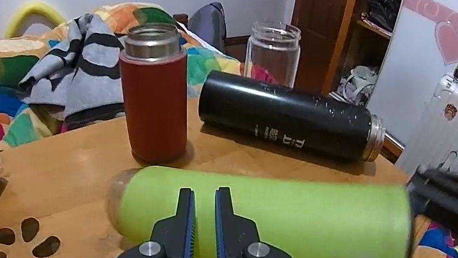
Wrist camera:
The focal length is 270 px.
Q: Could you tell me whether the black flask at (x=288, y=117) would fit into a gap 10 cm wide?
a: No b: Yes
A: b
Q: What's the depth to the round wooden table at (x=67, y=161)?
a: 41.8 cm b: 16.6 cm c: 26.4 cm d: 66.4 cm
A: c
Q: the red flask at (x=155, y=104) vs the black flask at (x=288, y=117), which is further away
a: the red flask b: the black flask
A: b
